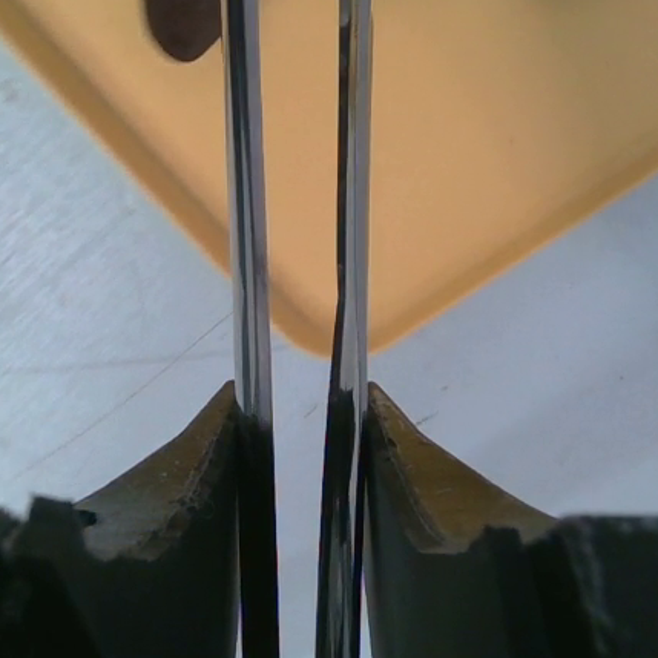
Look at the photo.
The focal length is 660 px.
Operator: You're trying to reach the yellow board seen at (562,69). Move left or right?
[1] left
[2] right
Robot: 2
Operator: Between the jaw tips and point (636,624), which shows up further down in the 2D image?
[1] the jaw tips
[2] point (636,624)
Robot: 2
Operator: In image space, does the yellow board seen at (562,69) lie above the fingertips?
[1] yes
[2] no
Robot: 1
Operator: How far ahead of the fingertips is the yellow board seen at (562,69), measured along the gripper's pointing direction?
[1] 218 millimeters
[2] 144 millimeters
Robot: 2
